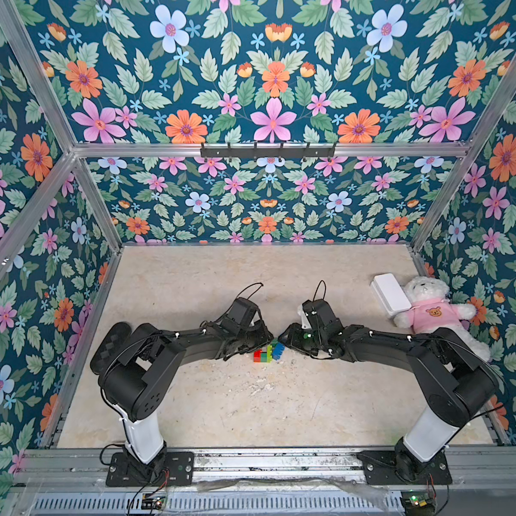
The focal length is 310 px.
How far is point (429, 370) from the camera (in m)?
0.481
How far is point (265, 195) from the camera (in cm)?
109.5
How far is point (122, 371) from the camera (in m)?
0.499
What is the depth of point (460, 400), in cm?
46.8
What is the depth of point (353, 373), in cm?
90.4
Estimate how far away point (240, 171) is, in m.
1.026
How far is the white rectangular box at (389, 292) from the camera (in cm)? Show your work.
Real size ≈ 13.9 cm
Opposite edges: (378, 274), (400, 311)
Size in the image = √((400 − 378)² + (311 − 274)²) = 43 px
Distance from the camera = focal length × real size ÷ size in the image = 310 × 13.9 ÷ 43 = 100.2 cm
